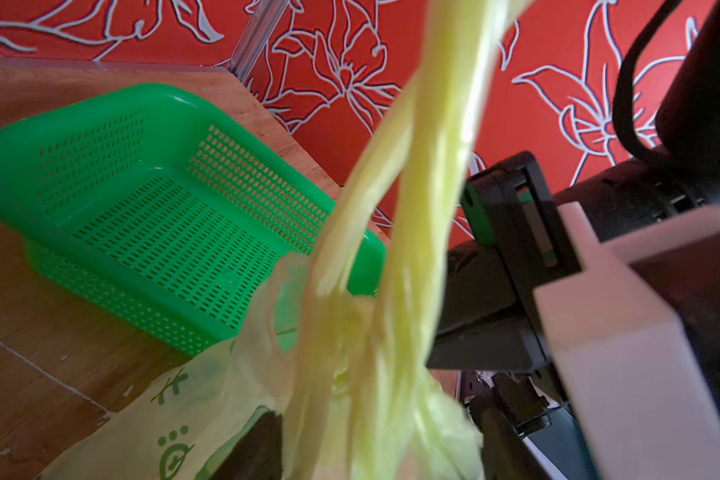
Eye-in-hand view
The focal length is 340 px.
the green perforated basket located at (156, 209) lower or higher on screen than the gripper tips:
higher
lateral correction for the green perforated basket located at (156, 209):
left
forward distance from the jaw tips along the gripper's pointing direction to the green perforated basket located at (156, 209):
0.31 m
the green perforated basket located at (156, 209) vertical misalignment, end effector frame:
0.07 m down
